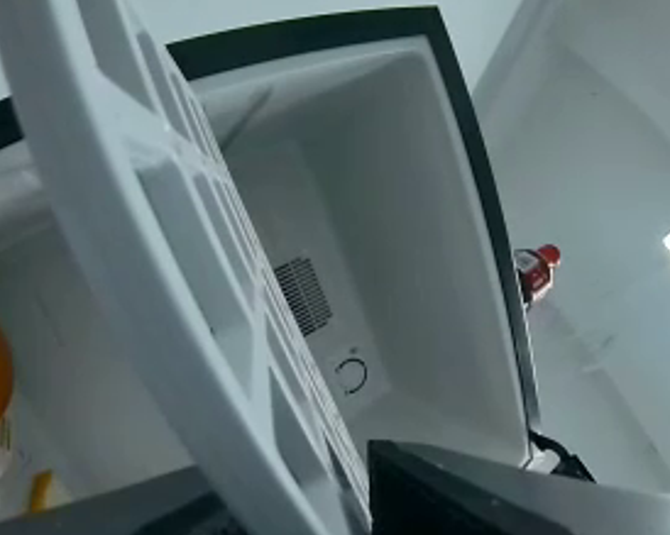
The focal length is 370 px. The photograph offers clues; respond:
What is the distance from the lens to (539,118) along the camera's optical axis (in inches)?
80.80

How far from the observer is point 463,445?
1.160ft

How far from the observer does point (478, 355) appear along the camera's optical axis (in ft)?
0.999

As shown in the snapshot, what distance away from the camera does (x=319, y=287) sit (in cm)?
42.4

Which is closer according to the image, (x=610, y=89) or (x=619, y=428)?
(x=610, y=89)

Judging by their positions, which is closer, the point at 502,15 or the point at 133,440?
the point at 133,440

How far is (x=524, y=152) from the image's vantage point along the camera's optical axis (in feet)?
7.383

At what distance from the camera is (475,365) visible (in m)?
0.314

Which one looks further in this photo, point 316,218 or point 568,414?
point 568,414

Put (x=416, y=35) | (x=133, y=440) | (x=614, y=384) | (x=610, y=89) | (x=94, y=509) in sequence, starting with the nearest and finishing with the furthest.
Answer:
(x=94, y=509)
(x=416, y=35)
(x=133, y=440)
(x=610, y=89)
(x=614, y=384)

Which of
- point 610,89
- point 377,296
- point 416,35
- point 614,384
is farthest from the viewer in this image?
point 614,384

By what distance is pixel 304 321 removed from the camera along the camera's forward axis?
42.0cm

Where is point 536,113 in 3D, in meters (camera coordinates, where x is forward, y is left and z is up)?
(2.043, -1.268, 0.956)

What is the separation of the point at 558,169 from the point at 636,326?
113.3 cm

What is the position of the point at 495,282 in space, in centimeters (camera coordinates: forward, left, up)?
(26.0, -11.8, -1.1)

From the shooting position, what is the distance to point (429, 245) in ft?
0.985

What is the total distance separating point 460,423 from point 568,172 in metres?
2.264

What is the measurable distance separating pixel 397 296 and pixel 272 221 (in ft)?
0.507

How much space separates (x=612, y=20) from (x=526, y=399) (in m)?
2.160

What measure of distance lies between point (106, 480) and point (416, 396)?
0.344 metres

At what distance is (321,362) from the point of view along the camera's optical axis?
0.434 metres

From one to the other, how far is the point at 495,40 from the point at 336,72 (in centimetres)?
147.4

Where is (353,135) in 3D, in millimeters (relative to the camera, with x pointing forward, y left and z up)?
(322, -17, 120)
